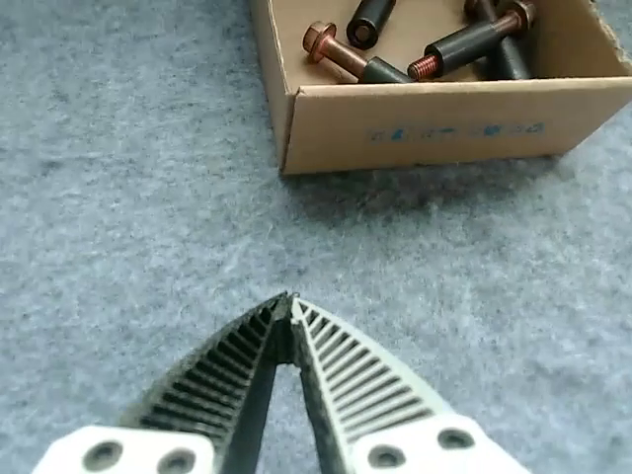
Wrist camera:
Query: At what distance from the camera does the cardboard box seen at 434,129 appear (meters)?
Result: 0.188 meters
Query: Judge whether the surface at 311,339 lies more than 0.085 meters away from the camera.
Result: Yes
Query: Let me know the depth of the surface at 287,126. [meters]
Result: 0.173 meters
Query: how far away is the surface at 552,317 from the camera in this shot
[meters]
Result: 0.189 meters
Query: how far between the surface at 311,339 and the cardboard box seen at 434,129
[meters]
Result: 0.117 meters
